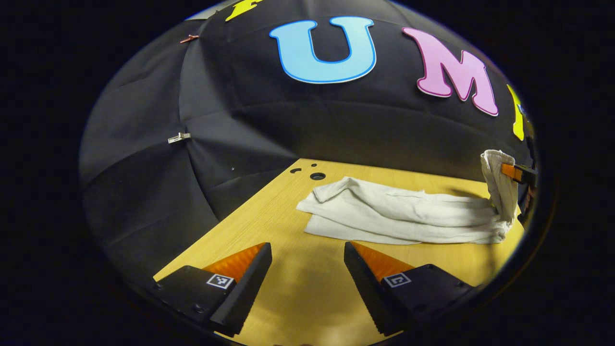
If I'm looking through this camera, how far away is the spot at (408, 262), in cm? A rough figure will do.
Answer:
It's 19 centimeters away.
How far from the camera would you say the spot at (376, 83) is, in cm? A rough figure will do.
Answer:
It's roughly 32 centimeters from the lens.
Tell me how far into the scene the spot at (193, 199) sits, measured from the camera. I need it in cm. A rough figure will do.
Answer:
The depth is 56 centimeters.
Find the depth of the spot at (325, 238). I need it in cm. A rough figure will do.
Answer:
Its depth is about 28 centimeters.
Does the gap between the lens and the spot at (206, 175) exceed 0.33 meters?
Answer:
Yes.
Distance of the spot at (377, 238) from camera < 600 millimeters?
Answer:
Yes.
